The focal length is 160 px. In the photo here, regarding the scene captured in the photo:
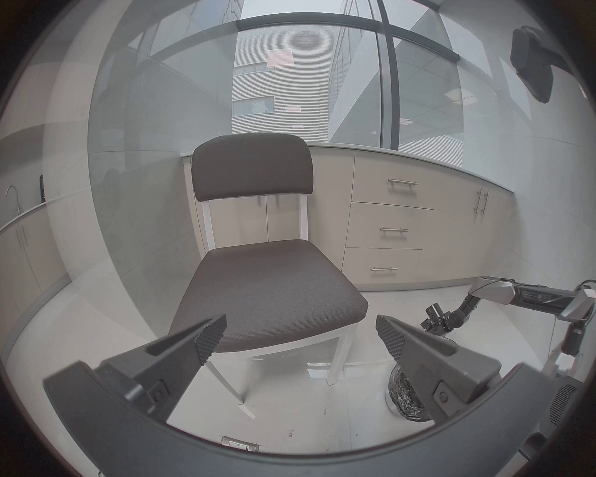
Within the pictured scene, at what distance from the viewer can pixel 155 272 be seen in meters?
0.51

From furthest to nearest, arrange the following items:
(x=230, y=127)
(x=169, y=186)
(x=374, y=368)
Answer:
(x=230, y=127)
(x=169, y=186)
(x=374, y=368)

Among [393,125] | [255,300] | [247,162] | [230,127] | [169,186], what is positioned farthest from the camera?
[230,127]

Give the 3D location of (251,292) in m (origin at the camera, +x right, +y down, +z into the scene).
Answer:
(-0.091, 0.107, 0.302)

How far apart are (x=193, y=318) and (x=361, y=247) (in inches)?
28.84

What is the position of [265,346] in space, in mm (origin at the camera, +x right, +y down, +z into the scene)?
(-51, 170, 221)

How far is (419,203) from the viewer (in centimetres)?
64.6

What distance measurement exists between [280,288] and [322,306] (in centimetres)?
9.4

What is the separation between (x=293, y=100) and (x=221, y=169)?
1088mm

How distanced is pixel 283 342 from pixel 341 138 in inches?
53.09

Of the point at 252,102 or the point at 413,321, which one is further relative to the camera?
the point at 252,102

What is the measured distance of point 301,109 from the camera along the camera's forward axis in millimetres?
1065

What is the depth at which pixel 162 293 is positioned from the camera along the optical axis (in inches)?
21.26

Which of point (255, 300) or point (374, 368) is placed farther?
point (374, 368)

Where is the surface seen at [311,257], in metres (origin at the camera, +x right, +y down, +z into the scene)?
(0.039, 0.053, 0.442)

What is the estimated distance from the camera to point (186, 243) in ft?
2.35

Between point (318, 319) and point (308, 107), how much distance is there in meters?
1.43

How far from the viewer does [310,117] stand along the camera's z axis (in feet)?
3.59

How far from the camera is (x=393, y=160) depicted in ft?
1.93

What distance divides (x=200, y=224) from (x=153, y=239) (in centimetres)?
27.5

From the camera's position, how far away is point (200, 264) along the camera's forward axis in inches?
16.19

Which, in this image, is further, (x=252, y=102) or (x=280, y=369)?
(x=252, y=102)

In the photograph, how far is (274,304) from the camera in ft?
0.90
